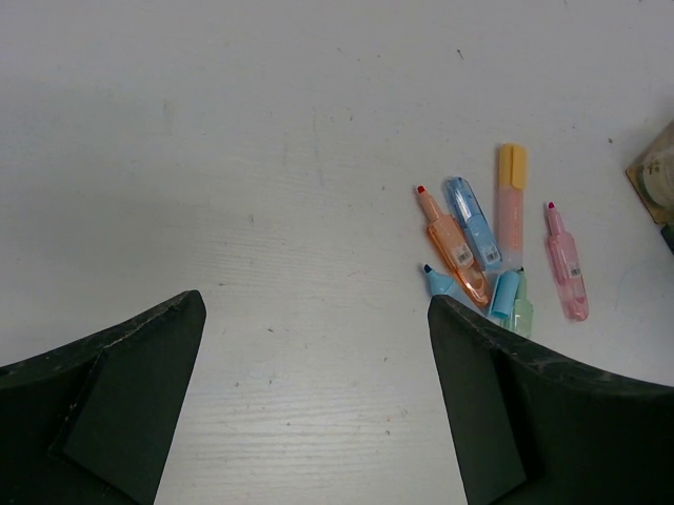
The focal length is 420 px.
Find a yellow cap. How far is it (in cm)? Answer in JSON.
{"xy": [511, 153], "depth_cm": 38.1}
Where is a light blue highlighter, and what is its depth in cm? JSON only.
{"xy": [464, 205], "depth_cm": 35.5}
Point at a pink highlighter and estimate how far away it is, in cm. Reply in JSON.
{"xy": [562, 251], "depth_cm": 38.8}
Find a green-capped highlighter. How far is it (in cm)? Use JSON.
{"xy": [518, 323], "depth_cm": 36.3}
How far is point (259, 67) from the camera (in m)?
0.316
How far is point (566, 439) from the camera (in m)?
0.063
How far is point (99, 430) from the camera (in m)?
0.085
